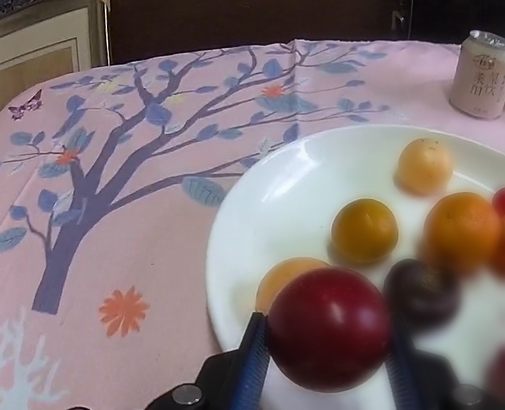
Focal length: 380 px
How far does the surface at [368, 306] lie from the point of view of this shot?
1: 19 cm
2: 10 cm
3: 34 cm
2
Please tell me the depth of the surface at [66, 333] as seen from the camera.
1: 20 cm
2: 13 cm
1
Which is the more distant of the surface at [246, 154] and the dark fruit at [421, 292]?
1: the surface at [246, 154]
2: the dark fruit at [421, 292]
1
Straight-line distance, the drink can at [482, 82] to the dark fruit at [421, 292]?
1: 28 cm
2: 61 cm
1
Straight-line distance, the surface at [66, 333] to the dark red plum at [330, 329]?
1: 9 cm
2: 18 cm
2
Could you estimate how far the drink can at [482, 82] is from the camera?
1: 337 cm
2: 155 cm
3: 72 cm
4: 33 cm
4
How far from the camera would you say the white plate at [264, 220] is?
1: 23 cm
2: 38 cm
1
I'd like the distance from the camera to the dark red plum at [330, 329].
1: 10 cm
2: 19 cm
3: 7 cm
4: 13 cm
1
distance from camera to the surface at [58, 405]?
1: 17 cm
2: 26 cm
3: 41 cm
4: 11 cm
1
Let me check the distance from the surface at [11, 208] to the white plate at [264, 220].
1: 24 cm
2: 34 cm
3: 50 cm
1
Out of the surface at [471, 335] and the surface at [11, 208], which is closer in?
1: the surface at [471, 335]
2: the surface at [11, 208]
1
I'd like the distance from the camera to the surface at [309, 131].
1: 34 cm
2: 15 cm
1
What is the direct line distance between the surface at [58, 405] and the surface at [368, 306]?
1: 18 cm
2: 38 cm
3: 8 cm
1
